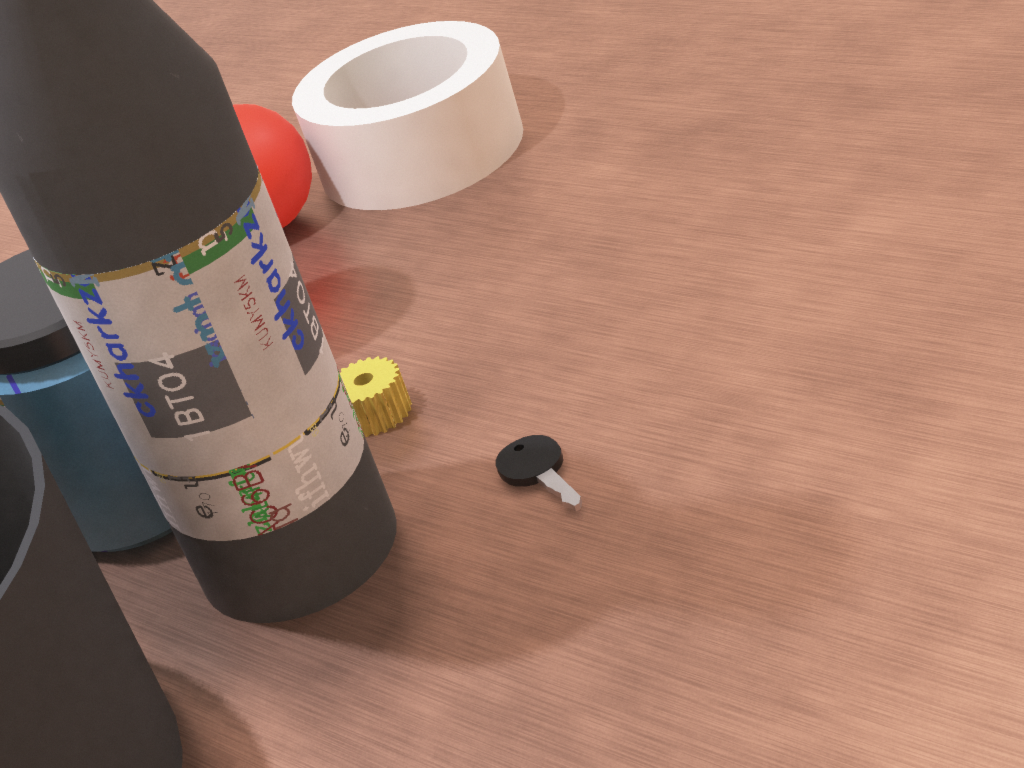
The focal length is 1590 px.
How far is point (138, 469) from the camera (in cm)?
59.7
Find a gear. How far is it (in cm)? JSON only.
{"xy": [377, 394], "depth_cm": 63.1}
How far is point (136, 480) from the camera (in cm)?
59.9
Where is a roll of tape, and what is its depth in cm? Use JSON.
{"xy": [413, 131], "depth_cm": 76.5}
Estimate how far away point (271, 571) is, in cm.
54.9
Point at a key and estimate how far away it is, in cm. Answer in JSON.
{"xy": [536, 467], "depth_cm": 59.0}
